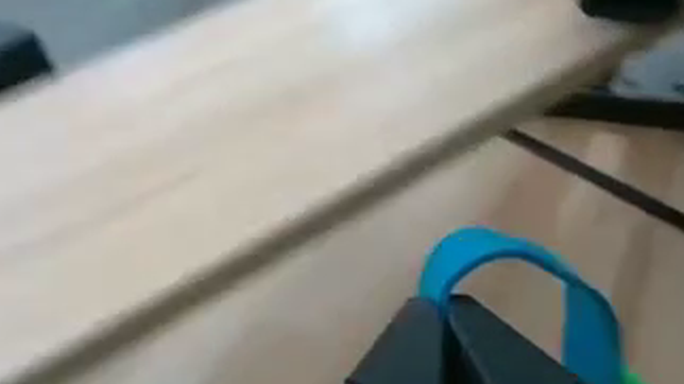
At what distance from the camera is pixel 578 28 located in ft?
0.887

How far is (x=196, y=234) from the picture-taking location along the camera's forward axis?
217mm

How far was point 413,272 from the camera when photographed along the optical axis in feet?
1.289

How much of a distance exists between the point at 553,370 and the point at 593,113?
0.428 m

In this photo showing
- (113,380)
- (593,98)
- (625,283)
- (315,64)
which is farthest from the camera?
(593,98)

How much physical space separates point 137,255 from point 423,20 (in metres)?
0.168

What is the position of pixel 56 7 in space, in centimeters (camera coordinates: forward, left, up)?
(339.8, 137.4, 89.1)

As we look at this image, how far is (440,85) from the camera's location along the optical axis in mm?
258

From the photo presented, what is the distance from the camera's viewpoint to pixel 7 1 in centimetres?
365.1

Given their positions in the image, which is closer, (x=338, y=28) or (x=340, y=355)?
(x=338, y=28)

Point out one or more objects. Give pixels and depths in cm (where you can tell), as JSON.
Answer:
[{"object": "wooden board", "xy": [164, 177], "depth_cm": 25.1}, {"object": "blue band", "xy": [519, 285]}]

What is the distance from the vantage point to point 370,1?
34.2 centimetres

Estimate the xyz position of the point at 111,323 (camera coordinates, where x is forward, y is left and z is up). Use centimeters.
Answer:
(19.4, 6.4, -3.7)

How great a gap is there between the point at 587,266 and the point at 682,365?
7.7cm

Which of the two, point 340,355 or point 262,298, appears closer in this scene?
point 340,355

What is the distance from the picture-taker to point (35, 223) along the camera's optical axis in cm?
24.5

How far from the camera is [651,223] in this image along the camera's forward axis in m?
0.380

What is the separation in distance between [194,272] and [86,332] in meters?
0.033
